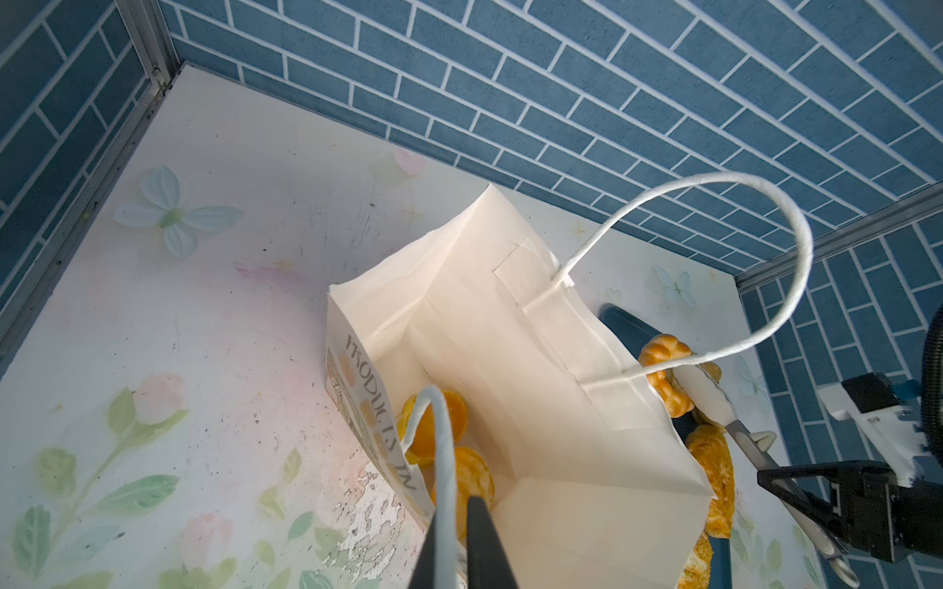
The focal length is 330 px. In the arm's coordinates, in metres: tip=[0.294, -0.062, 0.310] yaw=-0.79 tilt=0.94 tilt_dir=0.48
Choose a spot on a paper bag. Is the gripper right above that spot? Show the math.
Paper bag: pixel (447, 317)
Where the gripper would land: (345, 488)
Gap right in the picture ~ 0.052 m
Gap up in the picture ~ 0.127 m
Picture right, in the arm's axes = (cos(yaw), sin(yaw)) = (cos(-0.79), sin(-0.79)) = (0.704, -0.710)
Picture up, in the arm's axes = (-sin(yaw), cos(yaw)) = (0.710, 0.704)
Move = gap right * picture right + gap up * picture up = 0.052 * (0.704, -0.710) + 0.127 * (0.710, 0.704) = (0.127, 0.052) m
New position = tip + move = (0.294, -0.062) + (0.127, 0.052) = (0.421, -0.010) m
Distance to move = sqrt(0.127**2 + 0.052**2) = 0.137 m
Lined up (within 0.02 m)? 0.137 >= 0.02, so no
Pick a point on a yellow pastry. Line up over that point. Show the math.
Yellow pastry: pixel (473, 473)
Where the gripper would land: (345, 488)
Gap right in the picture ~ 0.097 m
Gap up in the picture ~ 0.012 m
Picture right, in the arm's axes = (cos(yaw), sin(yaw)) = (cos(-0.79), sin(-0.79)) = (0.704, -0.710)
Picture up, in the arm's axes = (-sin(yaw), cos(yaw)) = (0.710, 0.704)
Move = gap right * picture right + gap up * picture up = 0.097 * (0.704, -0.710) + 0.012 * (0.710, 0.704) = (0.077, -0.060) m
New position = tip + move = (0.294, -0.062) + (0.077, -0.060) = (0.371, -0.122) m
Distance to move = sqrt(0.077**2 + (-0.060)**2) = 0.098 m
Lined up before the move (within 0.02 m)? 0.098 >= 0.02, so no
